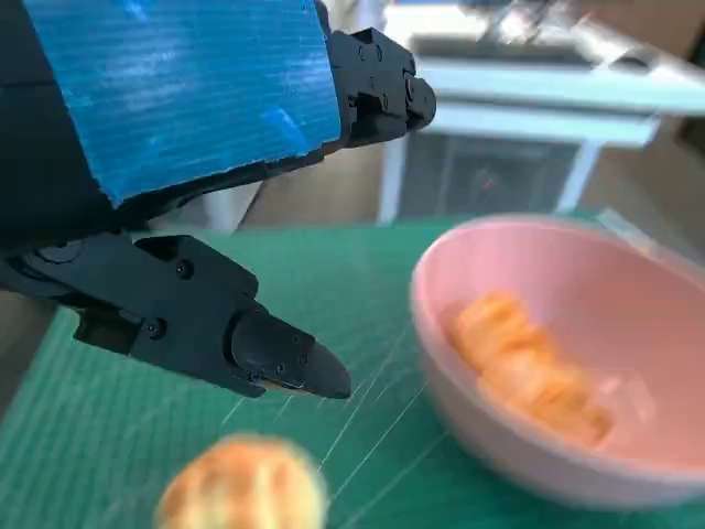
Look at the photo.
### What is the depth value of the point at column 661, row 474? (in millimetres)
About 171 mm.

### What's the depth to the point at column 694, row 363? (in millimetres)
About 265 mm.

### Along the camera's viewing axis, how much farther is the point at column 660, row 390 than the point at column 239, row 85? (in millimetres)
About 212 mm.

### how much further back is the point at column 134, row 371 compared to the point at column 246, row 380
(in millimetres)
About 206 mm.

### Quick one: depth of the point at column 197, row 417? (in millimetres)
About 277 mm.

### Find the distance between the point at column 134, row 371 and the point at column 660, row 390. (in millimetres)
About 350 mm.

### Give an estimate of the distance between the point at column 239, row 85 and the point at column 246, row 380. (in millimetres)
About 62 mm.

